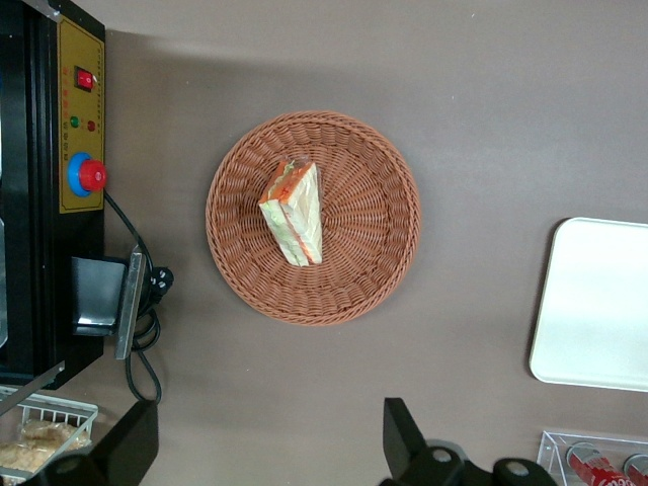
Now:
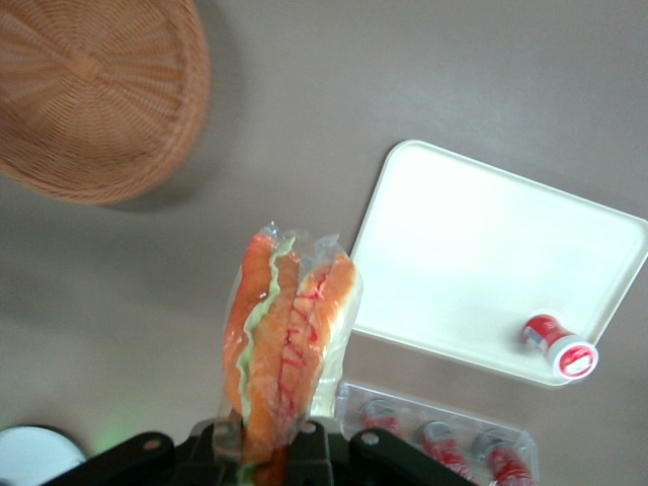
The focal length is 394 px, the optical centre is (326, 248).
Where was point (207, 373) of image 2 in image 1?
hidden
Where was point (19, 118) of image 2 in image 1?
[266, 267]
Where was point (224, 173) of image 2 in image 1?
[423, 275]
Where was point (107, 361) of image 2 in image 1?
[339, 452]
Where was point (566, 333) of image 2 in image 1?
out of view
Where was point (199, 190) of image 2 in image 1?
[405, 293]
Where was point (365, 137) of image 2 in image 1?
[531, 223]
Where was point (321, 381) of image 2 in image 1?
moved
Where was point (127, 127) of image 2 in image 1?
[348, 256]
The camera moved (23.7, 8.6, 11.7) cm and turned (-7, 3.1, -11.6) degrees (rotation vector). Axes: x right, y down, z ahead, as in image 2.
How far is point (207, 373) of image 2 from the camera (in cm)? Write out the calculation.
In image 1: hidden, so can't triangulate
Depth by eye ≈ 56.1 cm
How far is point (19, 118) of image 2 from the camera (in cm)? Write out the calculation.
In image 1: (266, 267)
Lens distortion: small
Without the rotation = (266, 267) rotated by (7, -3.1, 11.6) degrees = (246, 204)
Shift in x = 246 − 19 = 227 px
Pixels from centre = 246 − 326 = -80 px
Depth = (focal length × move right − pixels from centre × move ahead) ÷ shift = (394 × 23.7 − (-80) × 11.7) ÷ 227 = (9337.8 − (-936)) ÷ 227 = 10273.8 ÷ 227 = 45.3 cm
